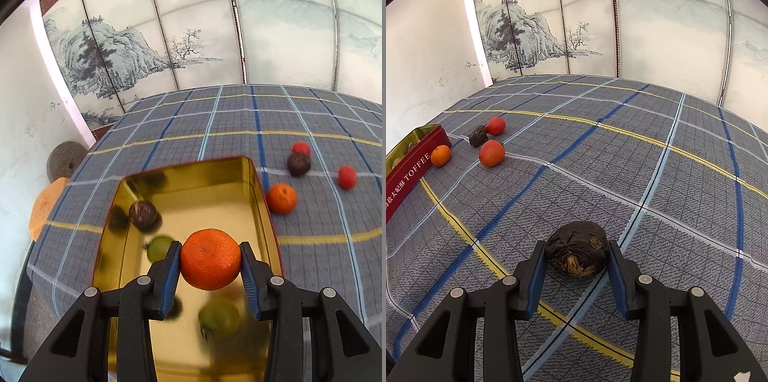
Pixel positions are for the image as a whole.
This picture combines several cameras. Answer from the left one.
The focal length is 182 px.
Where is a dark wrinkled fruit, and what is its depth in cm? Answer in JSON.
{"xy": [143, 214], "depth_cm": 21.6}
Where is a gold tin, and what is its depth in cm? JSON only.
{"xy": [257, 189], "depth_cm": 19.1}
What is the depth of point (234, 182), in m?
0.24
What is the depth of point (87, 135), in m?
1.39
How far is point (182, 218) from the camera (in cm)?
22.8
